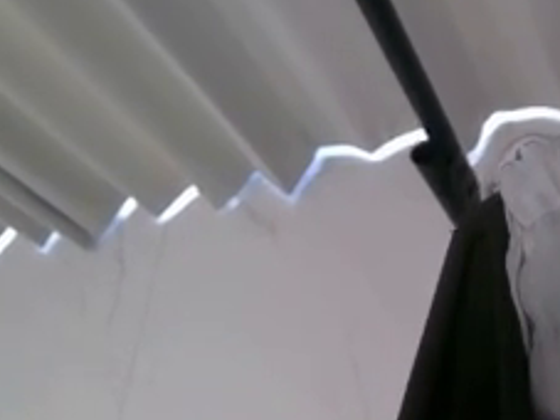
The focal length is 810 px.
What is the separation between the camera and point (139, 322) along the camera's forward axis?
176.5cm

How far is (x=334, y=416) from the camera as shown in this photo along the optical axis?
1404 millimetres

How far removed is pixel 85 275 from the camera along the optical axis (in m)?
1.928

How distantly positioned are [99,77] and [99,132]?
0.550 feet

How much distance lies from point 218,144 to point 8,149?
424mm

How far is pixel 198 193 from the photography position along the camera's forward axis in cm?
187.7

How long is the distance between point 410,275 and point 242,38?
53.3 centimetres

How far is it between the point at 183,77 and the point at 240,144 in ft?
0.657

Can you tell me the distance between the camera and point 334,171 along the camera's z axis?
1.734m

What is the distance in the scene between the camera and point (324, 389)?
4.745ft

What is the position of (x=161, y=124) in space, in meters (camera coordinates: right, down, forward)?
(-0.222, -0.167, 1.672)

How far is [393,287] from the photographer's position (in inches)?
58.82

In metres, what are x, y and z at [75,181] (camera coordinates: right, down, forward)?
(-0.427, -0.059, 1.865)

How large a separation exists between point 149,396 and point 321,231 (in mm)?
468

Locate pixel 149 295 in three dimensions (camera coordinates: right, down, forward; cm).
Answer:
(-26.7, 18.4, 179.5)

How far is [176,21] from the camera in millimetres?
1471

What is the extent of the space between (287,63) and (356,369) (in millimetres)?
583

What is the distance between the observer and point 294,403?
1462 mm
